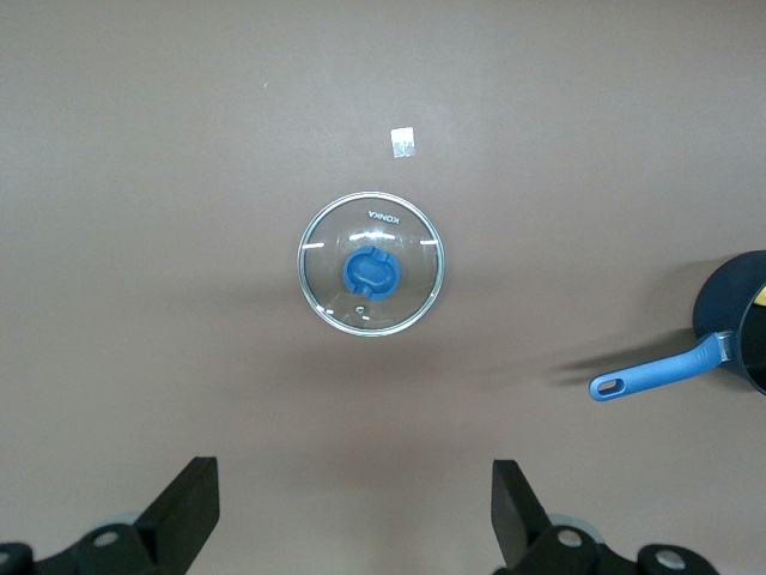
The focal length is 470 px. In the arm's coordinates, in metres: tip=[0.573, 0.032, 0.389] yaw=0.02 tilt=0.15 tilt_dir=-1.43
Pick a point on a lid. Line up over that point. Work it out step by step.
Lid: pixel (371, 254)
Going straight down, the gripper lands at: (371, 275)
Gap right in the picture ≈ 0.001 m
Gap up in the picture ≈ 0.022 m
Picture right, in the arm's axes = (cos(yaw), sin(yaw)) = (cos(0.02), sin(0.02)) = (1.000, 0.020)
Picture up, in the arm's axes = (-sin(yaw), cos(yaw)) = (-0.020, 1.000)
Move = gap right * picture right + gap up * picture up = 0.001 * (1.000, 0.020) + 0.022 * (-0.020, 1.000) = (0.001, 0.022) m
New position = tip + move = (0.573, 0.032) + (0.001, 0.022) = (0.574, 0.054) m
Length of the move = sqrt(0.001^2 + 0.022^2) = 0.022 m
Already lined up (within 0.02 m)? 0.022 >= 0.02, so no
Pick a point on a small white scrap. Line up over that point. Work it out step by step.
Small white scrap: pixel (402, 137)
Going straight down, the gripper lands at: (371, 275)
Gap right in the picture ≈ 0.039 m
Gap up in the picture ≈ 0.146 m
Picture right, in the arm's axes = (cos(yaw), sin(yaw)) = (cos(0.02), sin(0.02)) = (1.000, 0.020)
Picture up, in the arm's axes = (-sin(yaw), cos(yaw)) = (-0.020, 1.000)
Move = gap right * picture right + gap up * picture up = 0.039 * (1.000, 0.020) + 0.146 * (-0.020, 1.000) = (0.036, 0.147) m
New position = tip + move = (0.573, 0.032) + (0.036, 0.147) = (0.609, 0.179) m
Length of the move = sqrt(0.036^2 + 0.147^2) = 0.151 m
Already lined up (within 0.02 m)? 0.151 >= 0.02, so no
